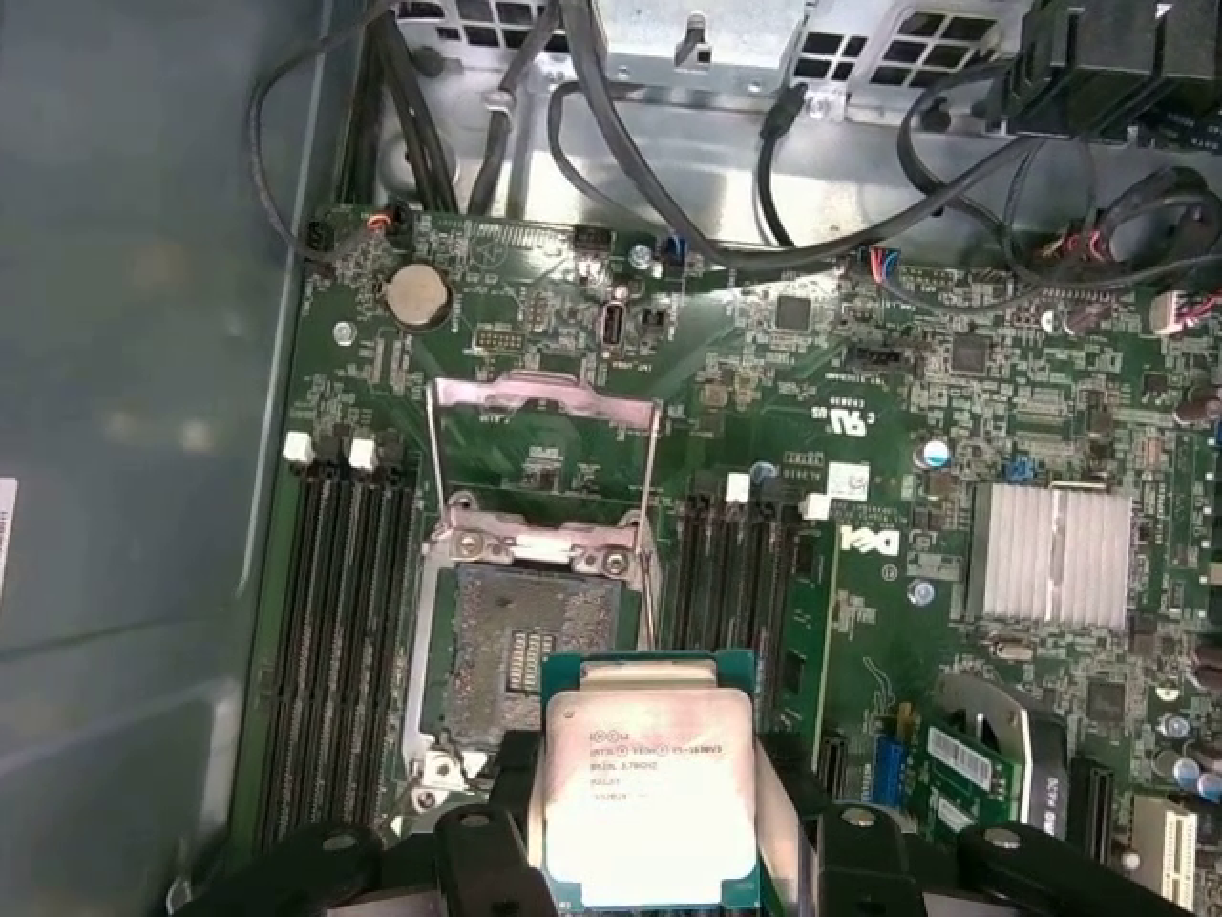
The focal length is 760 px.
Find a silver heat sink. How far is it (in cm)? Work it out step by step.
Location: (1051, 554)
Opposite edges: (973, 552), (1129, 560)
Size in the image = sqrt((1129 - 973)**2 + (560 - 552)**2) = 156 px
Actual size ~ 4.9 cm
Depth = focal length * actual size / size in the image = 760 * 4.9 / 156 = 23.9 cm
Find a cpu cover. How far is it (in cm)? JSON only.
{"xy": [548, 392], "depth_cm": 24.6}
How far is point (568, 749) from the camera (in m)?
0.153
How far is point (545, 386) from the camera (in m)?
0.246
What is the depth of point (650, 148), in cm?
26.7
